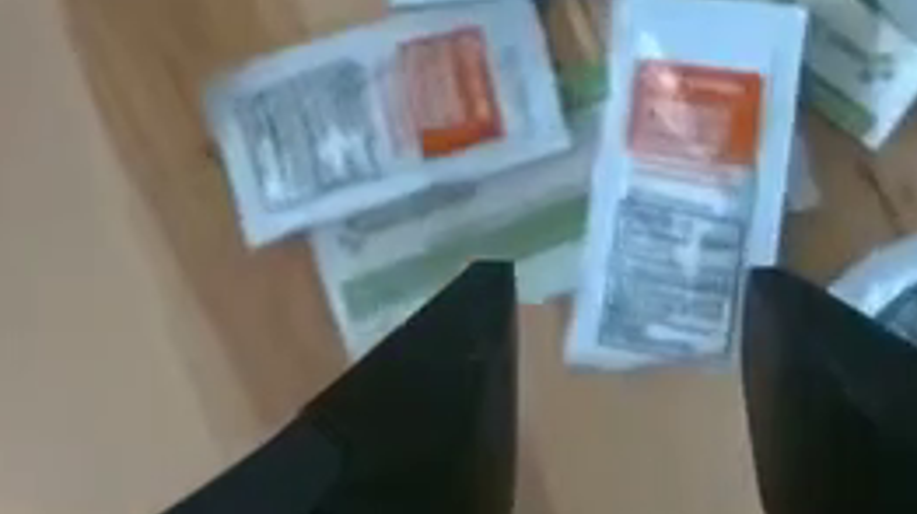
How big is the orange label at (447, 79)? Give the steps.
True span ≈ 2.0 cm
Endpoints: (437, 38), (465, 150)
Apparent span = sqrt((465 - 437)^2 + (150 - 38)^2) = 115 px
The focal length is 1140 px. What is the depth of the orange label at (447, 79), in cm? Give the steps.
Depth = focal length * true span / apparent span = 1140 * 2.0 / 115 = 19.8 cm
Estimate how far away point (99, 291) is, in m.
0.21
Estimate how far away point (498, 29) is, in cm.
19.2
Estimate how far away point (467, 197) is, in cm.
19.3
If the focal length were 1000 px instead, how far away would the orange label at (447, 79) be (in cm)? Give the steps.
Depth = focal length * true span / apparent span = 1000 * 2.0 / 115 = 17.4 cm
